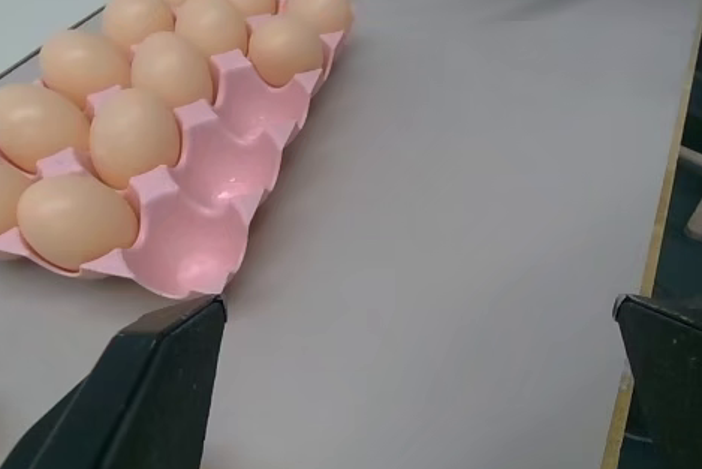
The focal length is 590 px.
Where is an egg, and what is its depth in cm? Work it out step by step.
Pixel: (72, 218)
Edges: (25, 239), (121, 197)
Apparent size = √((121 - 25)² + (239 - 197)²) = 105 px
Actual size ≈ 3.9 cm
Distance = focal length × actual size / apparent size = 590 × 3.9 / 105 = 21.9 cm
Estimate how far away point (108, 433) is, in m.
0.06
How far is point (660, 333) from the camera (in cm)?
9.1
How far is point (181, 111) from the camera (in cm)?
26.8
